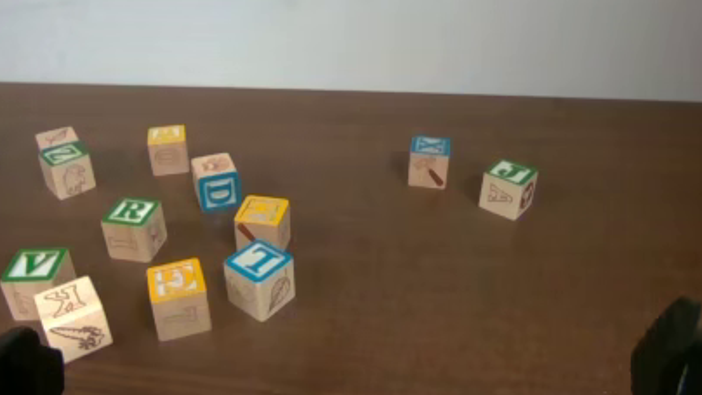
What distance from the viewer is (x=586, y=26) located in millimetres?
591

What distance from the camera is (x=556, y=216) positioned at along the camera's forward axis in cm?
43.7

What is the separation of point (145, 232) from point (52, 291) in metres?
0.07

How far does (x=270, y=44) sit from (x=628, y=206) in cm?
38.4

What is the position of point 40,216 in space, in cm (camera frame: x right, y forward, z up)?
(-23.7, 41.8, -1.5)

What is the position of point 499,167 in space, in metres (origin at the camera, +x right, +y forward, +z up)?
(0.113, 0.438, 0.023)

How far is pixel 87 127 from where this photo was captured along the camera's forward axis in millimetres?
543

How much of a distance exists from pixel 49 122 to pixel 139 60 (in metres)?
0.13

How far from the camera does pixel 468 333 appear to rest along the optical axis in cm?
33.6

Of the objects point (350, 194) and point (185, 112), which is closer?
point (350, 194)

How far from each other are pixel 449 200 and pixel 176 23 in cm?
36.0

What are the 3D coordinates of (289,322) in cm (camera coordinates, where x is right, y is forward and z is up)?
(-3.7, 33.7, -7.3)

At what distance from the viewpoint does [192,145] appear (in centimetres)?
51.7

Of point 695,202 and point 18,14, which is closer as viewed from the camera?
point 695,202

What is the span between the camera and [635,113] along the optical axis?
59.9 centimetres

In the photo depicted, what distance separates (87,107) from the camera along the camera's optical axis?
0.58 metres

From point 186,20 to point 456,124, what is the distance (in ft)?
1.01

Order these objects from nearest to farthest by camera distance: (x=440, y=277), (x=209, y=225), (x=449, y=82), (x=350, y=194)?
(x=440, y=277) < (x=209, y=225) < (x=350, y=194) < (x=449, y=82)

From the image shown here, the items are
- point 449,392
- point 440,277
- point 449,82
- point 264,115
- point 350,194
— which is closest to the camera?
point 449,392

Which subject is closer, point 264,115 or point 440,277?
point 440,277

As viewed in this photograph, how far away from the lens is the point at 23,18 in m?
0.59

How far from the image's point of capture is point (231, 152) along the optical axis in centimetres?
50.9

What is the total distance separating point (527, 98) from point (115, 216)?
1.474 feet
